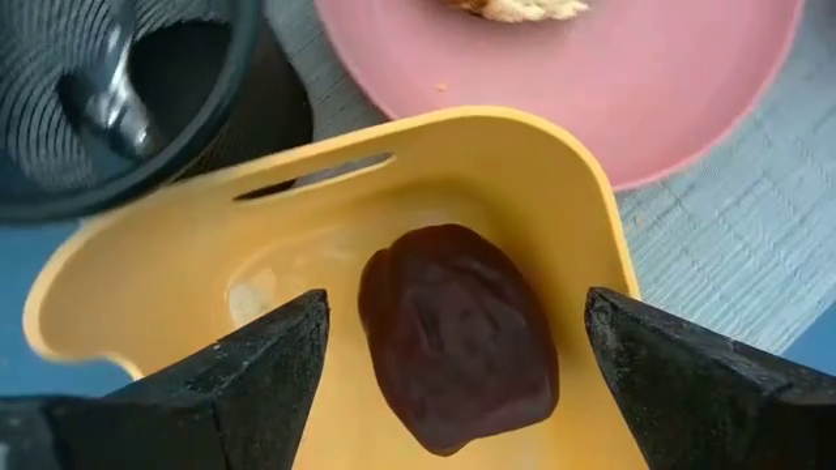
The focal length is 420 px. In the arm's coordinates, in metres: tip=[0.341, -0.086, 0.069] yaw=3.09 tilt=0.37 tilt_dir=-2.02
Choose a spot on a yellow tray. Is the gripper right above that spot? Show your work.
Yellow tray: pixel (207, 268)
Where the gripper would land: (445, 301)
Gap right in the image ≈ -0.080 m
Gap up in the image ≈ 0.009 m
Image right, in the arm's axes = (cos(yaw), sin(yaw)) = (cos(3.09), sin(3.09)) = (-0.999, 0.052)
Image up, in the arm's axes = (-sin(yaw), cos(yaw)) = (-0.052, -0.999)
Move = gap right × image right + gap up × image up = -0.080 × (-0.999, 0.052) + 0.009 × (-0.052, -0.999) = (0.079, -0.013) m
Target = tip + move = (0.341, -0.086) + (0.079, -0.013) = (0.420, -0.099) m
Length of the move = √(0.079² + (-0.013)²) = 0.080 m
Lined up (within 0.02 m)? 0.080 ≥ 0.02, so no
